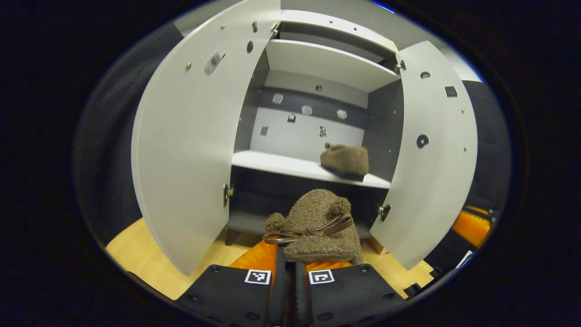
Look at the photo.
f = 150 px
I'm trying to figure out how much farther back the spot at pixel (364, 188) is than the spot at pixel (386, 233). Any idea? Answer in millimeters.
Something like 202 millimeters.

How far into the scene is the spot at pixel (273, 258), counting from the camera? Answer in millimeters.
It's roughly 86 millimeters from the lens.

Is distance camera to the spot at pixel (296, 86) smaller than 1000 millimeters? Return a boolean.
True

For this image, is the spot at pixel (219, 130) less than 110 millimeters away from the camera? Return a boolean.
False

Checking: how far is the spot at pixel (316, 145) from my camera right now? Answer in millimeters.
Maybe 660 millimeters.

Can you measure the spot at pixel (316, 145) to the spot at pixel (219, 130)? Answer in millimeters.
481 millimeters or so.

